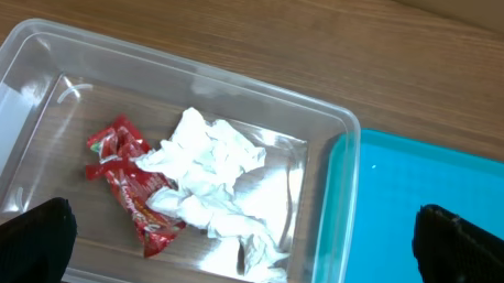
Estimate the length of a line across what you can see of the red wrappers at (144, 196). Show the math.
Physical size ≈ 12.7 cm
Endpoints: (96, 132), (174, 237)
Size in pixels = √((174 − 96)² + (237 − 132)²) = 131 px
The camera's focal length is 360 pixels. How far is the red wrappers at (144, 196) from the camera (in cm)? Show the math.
Depth = focal length × physical size ÷ size in pixels = 360 × 12.7 ÷ 131 = 34.9 cm
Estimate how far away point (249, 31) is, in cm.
45.5
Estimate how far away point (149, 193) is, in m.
0.34
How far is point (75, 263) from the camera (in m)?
0.34
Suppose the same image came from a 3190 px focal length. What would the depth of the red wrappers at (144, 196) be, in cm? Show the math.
Depth = focal length × physical size ÷ size in pixels = 3190 × 12.7 ÷ 131 = 309.3 cm
